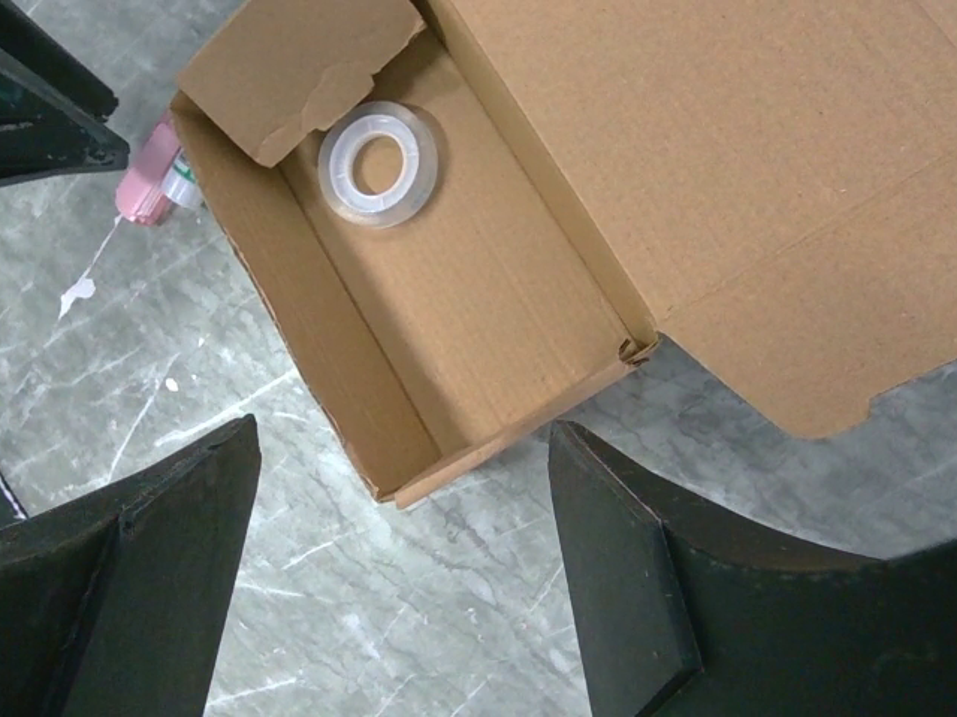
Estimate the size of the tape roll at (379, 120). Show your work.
True span: about 5.2 cm
Edges: (378, 102), (378, 227)
Span in the image = 227 - 102 = 125 px
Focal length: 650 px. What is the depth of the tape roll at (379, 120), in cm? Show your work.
Distance = focal length * true span / span in the image = 650 * 5.2 / 125 = 27.0 cm
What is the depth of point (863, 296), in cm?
15.0
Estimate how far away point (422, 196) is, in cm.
25.8
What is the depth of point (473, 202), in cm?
25.4
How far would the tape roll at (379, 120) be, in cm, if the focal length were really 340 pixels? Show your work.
Distance = focal length * true span / span in the image = 340 * 5.2 / 125 = 14.1 cm
